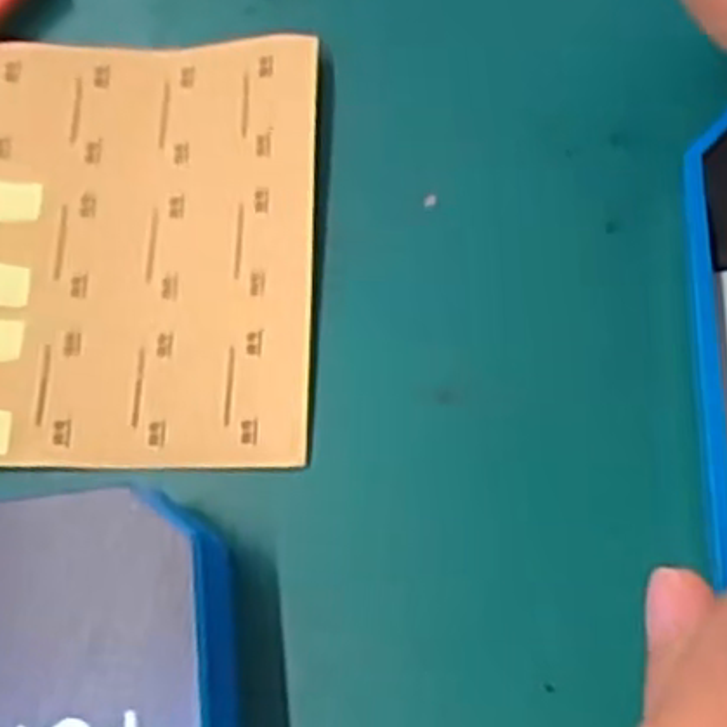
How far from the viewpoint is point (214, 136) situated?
20.6cm

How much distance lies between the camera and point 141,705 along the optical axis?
16.3 cm

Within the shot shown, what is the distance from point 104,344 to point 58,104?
0.047 meters

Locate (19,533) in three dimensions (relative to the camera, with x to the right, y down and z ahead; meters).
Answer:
(-0.050, 0.025, 0.172)

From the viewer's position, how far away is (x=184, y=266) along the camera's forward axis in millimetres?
202

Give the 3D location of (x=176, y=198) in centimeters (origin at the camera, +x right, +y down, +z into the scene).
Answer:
(-3.4, -3.0, 20.6)

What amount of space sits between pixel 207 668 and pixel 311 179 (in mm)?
84

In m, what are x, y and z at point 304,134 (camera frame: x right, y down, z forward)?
(-0.010, -0.041, 0.202)

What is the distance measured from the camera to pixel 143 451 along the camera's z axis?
195 mm

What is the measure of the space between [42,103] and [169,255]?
39 mm

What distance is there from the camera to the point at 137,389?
0.198 meters

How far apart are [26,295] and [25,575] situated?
0.178 feet

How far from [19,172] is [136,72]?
2.8 centimetres

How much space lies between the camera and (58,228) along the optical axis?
20.6 centimetres

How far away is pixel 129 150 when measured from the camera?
0.686 ft

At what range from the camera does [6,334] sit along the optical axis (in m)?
0.200

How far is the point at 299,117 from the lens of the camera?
0.663 feet

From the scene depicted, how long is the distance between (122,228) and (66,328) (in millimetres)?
21
